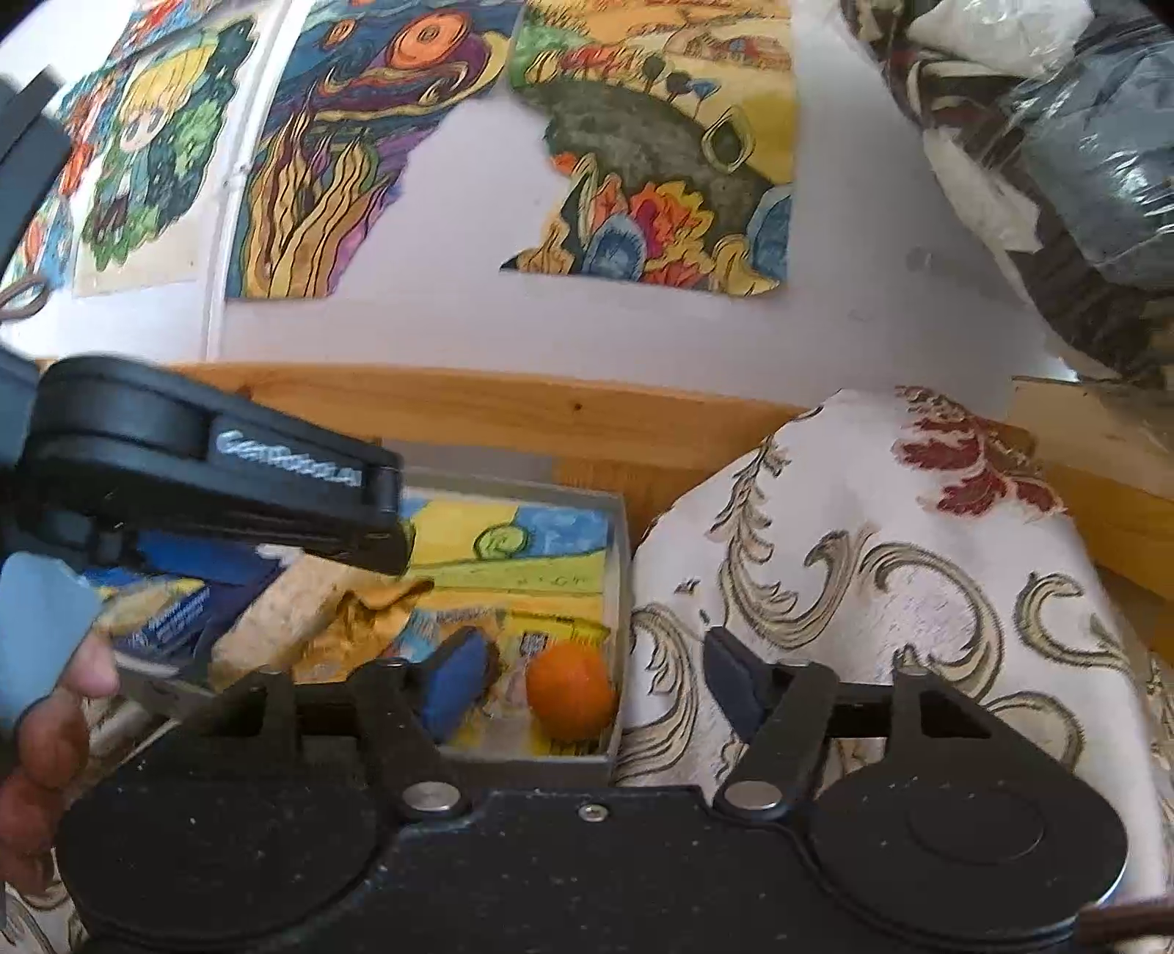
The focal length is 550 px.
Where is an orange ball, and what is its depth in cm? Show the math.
Location: (571, 692)
Edge pixels: (528, 705), (610, 679)
Apparent size = √((610 - 528)² + (705 - 679)²) = 86 px
Real size ≈ 3.1 cm
Distance = focal length · real size / apparent size = 550 · 3.1 / 86 = 19.8 cm
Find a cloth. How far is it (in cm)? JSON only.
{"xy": [880, 587], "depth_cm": 17.9}
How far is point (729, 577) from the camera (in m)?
0.253
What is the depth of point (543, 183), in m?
0.415
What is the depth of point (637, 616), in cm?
25.0
